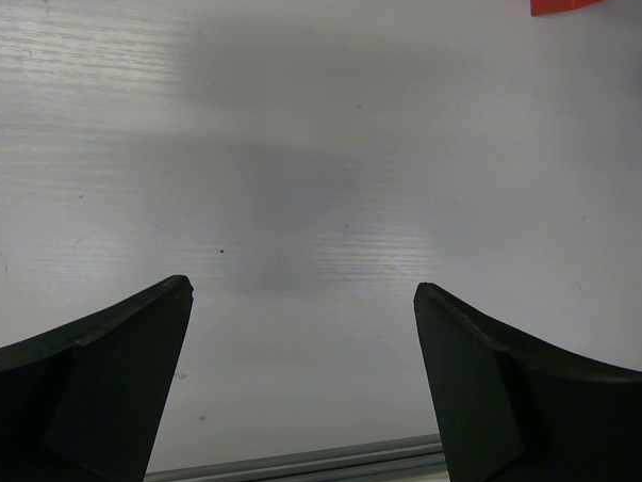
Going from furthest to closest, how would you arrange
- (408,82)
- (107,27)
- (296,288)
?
(296,288), (408,82), (107,27)

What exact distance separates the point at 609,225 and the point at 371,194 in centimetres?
19.9

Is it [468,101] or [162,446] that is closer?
[468,101]

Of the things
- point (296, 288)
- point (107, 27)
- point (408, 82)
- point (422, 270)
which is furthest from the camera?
point (422, 270)

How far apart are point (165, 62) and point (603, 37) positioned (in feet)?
0.85

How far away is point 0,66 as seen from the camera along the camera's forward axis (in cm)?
18.4

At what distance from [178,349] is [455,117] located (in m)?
0.20

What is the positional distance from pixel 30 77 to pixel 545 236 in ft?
1.07

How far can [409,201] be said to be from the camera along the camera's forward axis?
0.863ft

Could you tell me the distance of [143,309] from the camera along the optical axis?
11.1 centimetres

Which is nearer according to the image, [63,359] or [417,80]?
[63,359]

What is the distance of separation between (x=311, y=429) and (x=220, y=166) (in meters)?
0.21

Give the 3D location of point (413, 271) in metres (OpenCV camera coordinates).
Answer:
(0.063, 0.021, 0.284)

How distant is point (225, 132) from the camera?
0.22 meters

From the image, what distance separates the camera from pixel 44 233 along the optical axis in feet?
0.70

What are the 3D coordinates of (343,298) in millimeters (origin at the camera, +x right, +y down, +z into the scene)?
(15, 38, 276)

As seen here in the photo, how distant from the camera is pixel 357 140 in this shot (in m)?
0.24

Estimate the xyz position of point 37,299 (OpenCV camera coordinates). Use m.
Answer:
(-0.155, 0.032, 0.224)

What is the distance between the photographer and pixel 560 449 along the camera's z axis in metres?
0.06

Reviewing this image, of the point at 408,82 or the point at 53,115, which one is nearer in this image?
the point at 53,115

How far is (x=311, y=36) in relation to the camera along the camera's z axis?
214 mm

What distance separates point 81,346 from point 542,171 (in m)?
0.29

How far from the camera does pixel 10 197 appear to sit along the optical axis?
0.668ft
